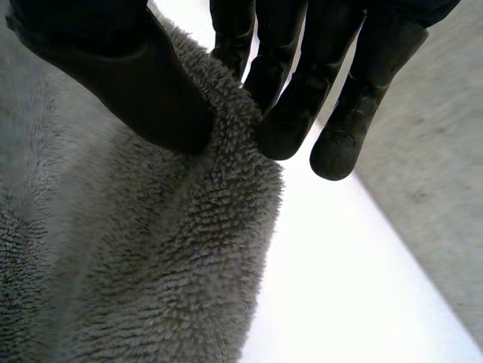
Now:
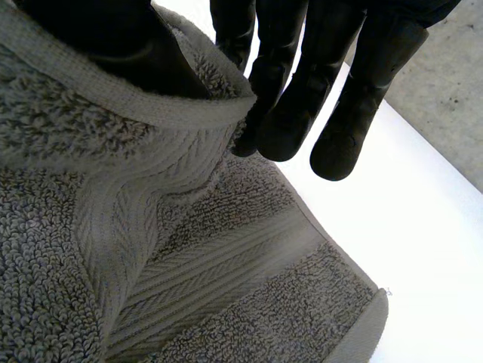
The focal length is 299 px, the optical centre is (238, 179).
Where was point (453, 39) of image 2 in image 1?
[426, 138]
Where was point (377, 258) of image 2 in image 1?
out of view
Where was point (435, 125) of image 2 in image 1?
[401, 214]
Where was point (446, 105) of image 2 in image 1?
[413, 197]
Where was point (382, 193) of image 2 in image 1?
[339, 291]
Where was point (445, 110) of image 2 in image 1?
[411, 201]
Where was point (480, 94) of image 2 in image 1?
[443, 194]
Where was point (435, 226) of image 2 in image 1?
[386, 329]
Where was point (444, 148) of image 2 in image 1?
[406, 237]
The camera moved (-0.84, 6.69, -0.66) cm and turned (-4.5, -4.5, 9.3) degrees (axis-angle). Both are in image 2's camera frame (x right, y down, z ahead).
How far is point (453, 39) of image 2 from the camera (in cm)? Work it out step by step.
Same point in image 1: (426, 138)
Lens distortion: small
Without the rotation = (426, 138) rotated by (4.5, 4.5, -9.3) degrees = (452, 77)
Shift in y = 77 - 39 = 38 px
Pixels from centre = 77 - 179 = -102 px
Depth = (focal length * move down - pixels from centre * move ahead) / shift = (299 * 6.69 - (-102) * (-0.66)) / 38 = (2000.31 - 67.32) / 38 = 1932.99 / 38 = 50.9 cm
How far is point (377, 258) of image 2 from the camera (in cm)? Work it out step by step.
Same point in image 1: out of view, so can't triangulate
Depth by eye: about 29.7 cm
